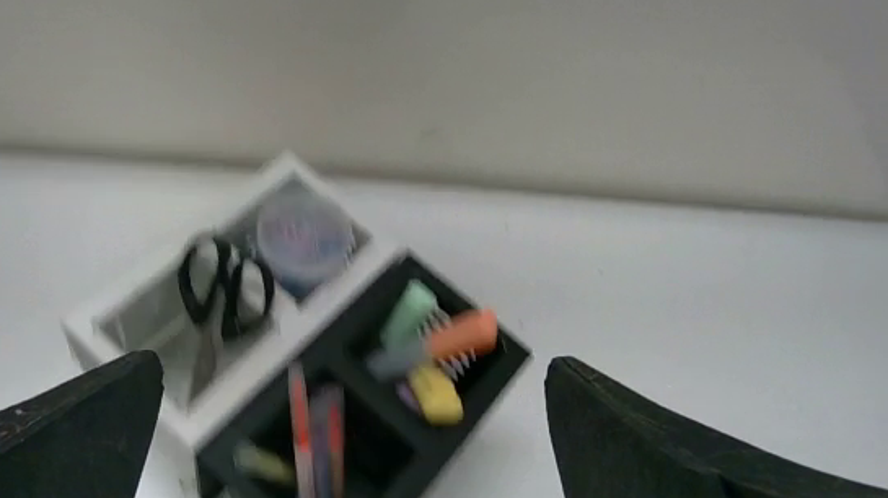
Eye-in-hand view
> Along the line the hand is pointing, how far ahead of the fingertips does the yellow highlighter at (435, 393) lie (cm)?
11.3 centimetres
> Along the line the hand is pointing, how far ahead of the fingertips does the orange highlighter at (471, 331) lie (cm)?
14.4 centimetres
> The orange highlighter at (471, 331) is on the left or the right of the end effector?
Right
